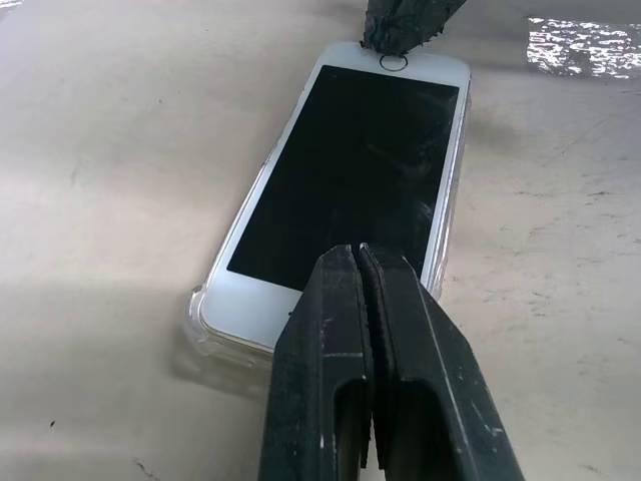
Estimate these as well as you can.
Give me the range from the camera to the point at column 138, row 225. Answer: ~12.5 centimetres
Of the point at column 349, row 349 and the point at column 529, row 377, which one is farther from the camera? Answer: the point at column 529, row 377
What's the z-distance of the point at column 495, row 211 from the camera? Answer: ~12.4 centimetres
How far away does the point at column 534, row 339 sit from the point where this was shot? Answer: ~10.1 centimetres
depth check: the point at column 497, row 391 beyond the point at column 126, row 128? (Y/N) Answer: N
